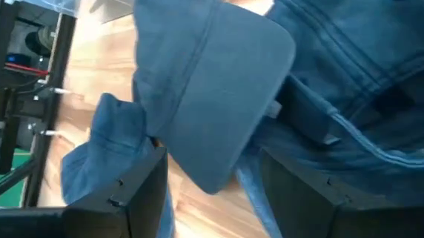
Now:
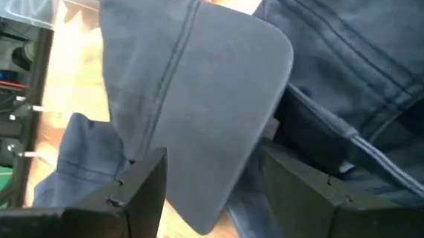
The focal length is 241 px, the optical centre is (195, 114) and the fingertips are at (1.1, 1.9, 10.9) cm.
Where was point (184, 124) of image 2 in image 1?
[203, 103]
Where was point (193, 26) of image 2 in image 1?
[213, 23]
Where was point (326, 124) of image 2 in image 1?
[317, 107]
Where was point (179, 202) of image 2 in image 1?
[190, 168]
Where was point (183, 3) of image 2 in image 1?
[206, 3]
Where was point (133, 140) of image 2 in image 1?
[161, 114]
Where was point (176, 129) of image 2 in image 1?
[195, 108]
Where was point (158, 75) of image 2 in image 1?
[184, 63]
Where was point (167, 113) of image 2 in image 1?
[189, 94]
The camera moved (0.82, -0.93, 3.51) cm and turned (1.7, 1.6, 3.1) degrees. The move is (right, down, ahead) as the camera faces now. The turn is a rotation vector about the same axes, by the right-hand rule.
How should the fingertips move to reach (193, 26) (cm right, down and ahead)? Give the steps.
Same point in image 1: (213, 23)
Lens distortion: small, but the parallax is too slight for a reliable depth
Estimated depth ≈ 14.5 cm
Right of the camera = (x − centre x) × depth ÷ focal length = (193 − 195) × 14.5 ÷ 241 = -0.1 cm
Down from the camera = (y − centre y) × depth ÷ focal length = (26 − 114) × 14.5 ÷ 241 = -5.3 cm
From the fingertips = (right, down, depth) − fingertips = (-0.1, -5.3, 14.5) − (1.1, 1.9, 10.9) = (-1.2, -7.2, 3.6) cm
Between the fingers? no
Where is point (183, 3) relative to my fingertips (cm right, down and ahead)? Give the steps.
Same point in image 1: (206, 3)
Lens distortion: small, but the parallax is too slight for a reliable depth
Estimated depth ≈ 15.2 cm
Right of the camera = (x − centre x) × depth ÷ focal length = (183 − 195) × 15.2 ÷ 241 = -0.8 cm
Down from the camera = (y − centre y) × depth ÷ focal length = (3 − 114) × 15.2 ÷ 241 = -7.0 cm
From the fingertips = (right, down, depth) − fingertips = (-0.8, -7.0, 15.2) − (1.1, 1.9, 10.9) = (-1.9, -8.9, 4.3) cm
Between the fingers? no
